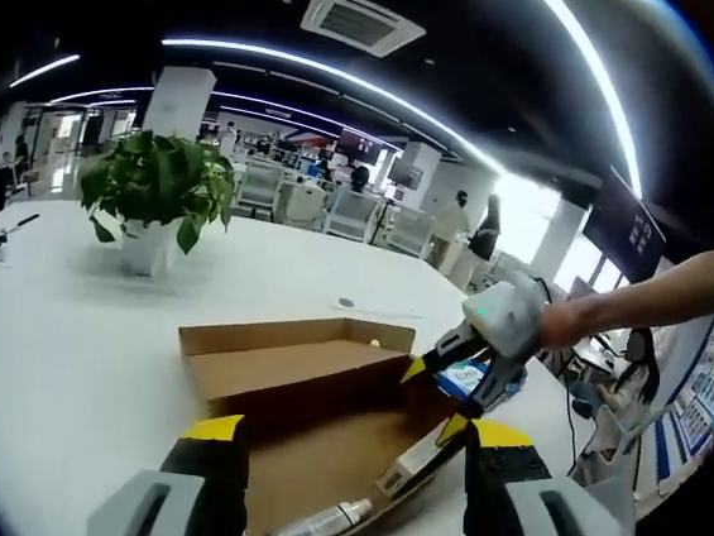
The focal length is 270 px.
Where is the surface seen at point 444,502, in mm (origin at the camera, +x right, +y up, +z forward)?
(112, -291, 224)

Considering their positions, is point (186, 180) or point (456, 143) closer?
point (186, 180)

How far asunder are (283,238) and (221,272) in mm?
382

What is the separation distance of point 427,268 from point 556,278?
3.912 metres

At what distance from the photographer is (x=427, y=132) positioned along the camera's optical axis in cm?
492.4

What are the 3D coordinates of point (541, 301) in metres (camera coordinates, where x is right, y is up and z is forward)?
(0.176, -0.027, 0.209)

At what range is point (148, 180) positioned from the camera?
32.4cm

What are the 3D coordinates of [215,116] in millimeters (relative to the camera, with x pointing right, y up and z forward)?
(-3334, 3725, 4978)

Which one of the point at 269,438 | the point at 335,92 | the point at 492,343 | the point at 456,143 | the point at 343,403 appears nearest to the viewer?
the point at 492,343

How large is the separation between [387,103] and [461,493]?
5238 millimetres

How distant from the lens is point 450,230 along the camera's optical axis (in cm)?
349.6

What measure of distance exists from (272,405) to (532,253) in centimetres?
510.2

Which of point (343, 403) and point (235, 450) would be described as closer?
point (235, 450)

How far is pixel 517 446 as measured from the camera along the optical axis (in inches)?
2.69

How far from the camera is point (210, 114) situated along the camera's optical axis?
4.864 meters

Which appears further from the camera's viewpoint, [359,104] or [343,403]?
[359,104]

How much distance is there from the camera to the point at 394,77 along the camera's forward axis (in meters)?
3.283

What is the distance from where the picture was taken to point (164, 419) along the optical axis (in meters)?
0.210

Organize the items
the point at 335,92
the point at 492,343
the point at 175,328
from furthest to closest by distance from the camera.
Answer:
the point at 335,92 > the point at 175,328 > the point at 492,343

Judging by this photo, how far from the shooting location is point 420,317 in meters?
0.718

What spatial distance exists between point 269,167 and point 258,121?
3.796 meters

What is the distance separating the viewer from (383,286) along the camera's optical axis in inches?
32.77

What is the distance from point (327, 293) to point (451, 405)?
41.8 cm
